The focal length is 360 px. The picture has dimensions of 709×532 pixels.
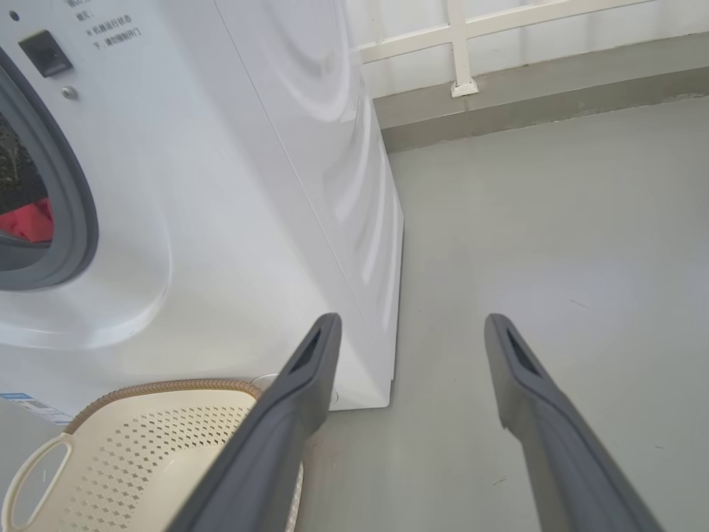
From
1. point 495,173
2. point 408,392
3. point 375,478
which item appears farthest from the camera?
point 495,173

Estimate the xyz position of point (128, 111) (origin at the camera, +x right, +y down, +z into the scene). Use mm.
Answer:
(-132, -91, 236)

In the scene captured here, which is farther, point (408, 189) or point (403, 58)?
point (403, 58)

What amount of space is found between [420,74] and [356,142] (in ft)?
2.59

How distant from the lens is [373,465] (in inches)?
17.80

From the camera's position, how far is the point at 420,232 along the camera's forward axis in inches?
30.44

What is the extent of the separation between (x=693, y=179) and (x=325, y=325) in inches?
34.14

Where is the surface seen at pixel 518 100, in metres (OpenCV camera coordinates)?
(0.425, -0.432, 0.932)

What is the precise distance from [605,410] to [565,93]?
2.703 feet

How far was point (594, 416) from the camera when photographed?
1.305ft

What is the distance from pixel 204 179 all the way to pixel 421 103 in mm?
984

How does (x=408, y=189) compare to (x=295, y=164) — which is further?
(x=408, y=189)

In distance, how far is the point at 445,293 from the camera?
2.048 ft

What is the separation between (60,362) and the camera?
1.558 ft

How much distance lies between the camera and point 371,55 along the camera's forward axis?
1.06 m

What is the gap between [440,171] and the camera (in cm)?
93.0

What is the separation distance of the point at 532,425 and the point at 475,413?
437 millimetres

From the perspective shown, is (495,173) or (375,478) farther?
(495,173)

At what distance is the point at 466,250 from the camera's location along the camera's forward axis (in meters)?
0.69

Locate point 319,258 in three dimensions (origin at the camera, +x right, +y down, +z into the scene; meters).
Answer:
(-0.031, -0.006, 0.331)

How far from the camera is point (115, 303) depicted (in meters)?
0.40

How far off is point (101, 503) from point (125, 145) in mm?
472

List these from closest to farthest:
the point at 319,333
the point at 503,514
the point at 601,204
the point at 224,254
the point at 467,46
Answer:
the point at 319,333 → the point at 224,254 → the point at 503,514 → the point at 601,204 → the point at 467,46
